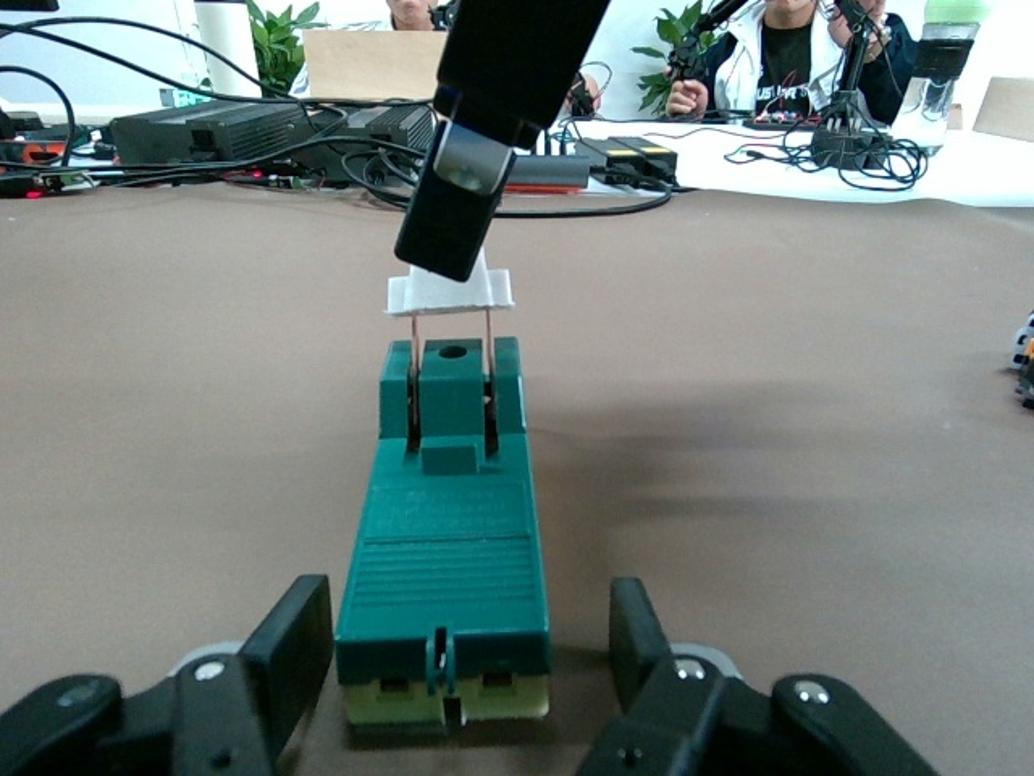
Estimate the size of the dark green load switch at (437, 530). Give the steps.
Real span ≈ 10.8 cm
Opposite edges: (429, 341), (446, 727)
Apparent span = √((446 − 429)² + (727 − 341)²) = 386 px
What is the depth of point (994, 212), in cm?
56.6
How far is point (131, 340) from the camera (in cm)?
30.6
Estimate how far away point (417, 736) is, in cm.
13.6
